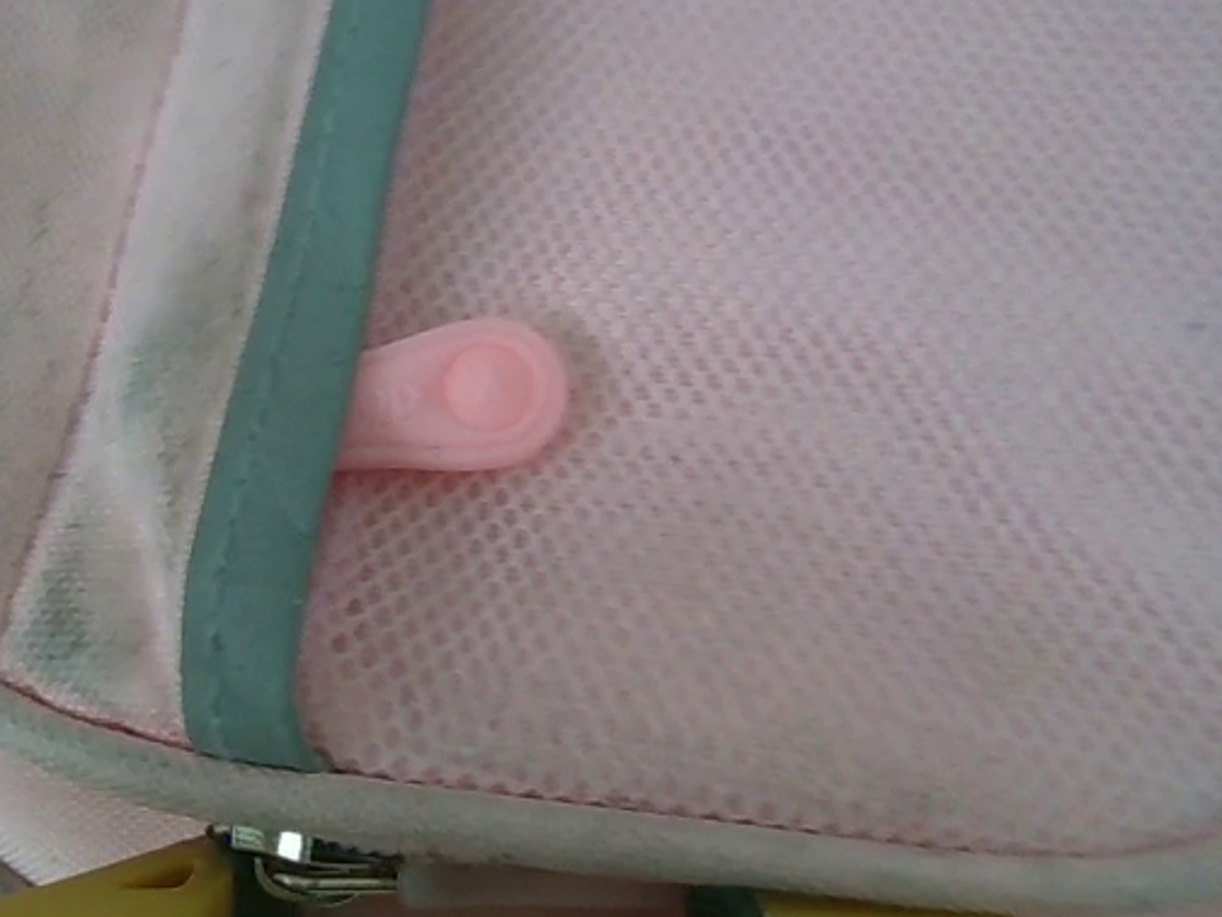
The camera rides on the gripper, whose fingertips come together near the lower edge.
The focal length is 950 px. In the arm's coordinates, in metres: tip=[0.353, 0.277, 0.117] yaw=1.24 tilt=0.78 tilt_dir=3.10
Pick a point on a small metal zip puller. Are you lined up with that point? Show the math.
Small metal zip puller: pixel (304, 872)
Going straight down, the gripper lands at: (499, 891)
Error right in the picture ≈ -0.013 m
Error up in the picture ≈ 0.003 m
Picture right, in the arm's axes = (cos(yaw), sin(yaw)) = (cos(1.24), sin(1.24)) = (0.325, 0.946)
Picture up, in the arm's axes = (-sin(yaw), cos(yaw)) = (-0.946, 0.325)
Move = error right × picture right + error up × picture up = -0.013 × (0.325, 0.946) + 0.003 × (-0.946, 0.325) = (-0.007, -0.011) m
Target = tip + move = (0.353, 0.277) + (-0.007, -0.011) = (0.346, 0.266) m
Length of the move = √((-0.007)² + (-0.011)²) = 0.013 m
Lined up (within 0.02 m)? 0.013 < 0.02, so yes
